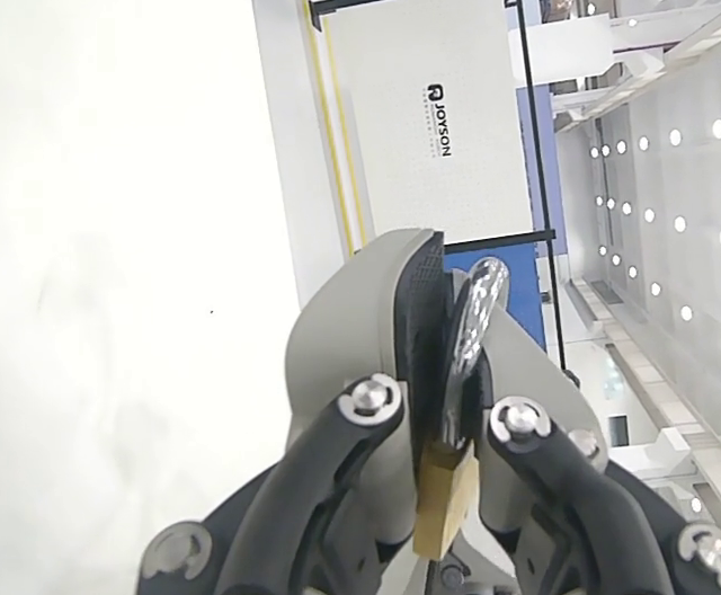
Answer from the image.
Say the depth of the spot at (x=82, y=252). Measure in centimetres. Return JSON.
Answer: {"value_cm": 32.8}
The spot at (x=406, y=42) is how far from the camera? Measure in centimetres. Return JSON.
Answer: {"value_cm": 296.5}
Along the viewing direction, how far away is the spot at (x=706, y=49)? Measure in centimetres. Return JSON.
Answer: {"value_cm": 718.9}
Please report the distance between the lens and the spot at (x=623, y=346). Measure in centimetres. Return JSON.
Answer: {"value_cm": 979.3}
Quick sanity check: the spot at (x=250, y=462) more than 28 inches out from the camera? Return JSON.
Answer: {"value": false}
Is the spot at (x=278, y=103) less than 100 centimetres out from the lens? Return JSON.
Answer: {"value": false}
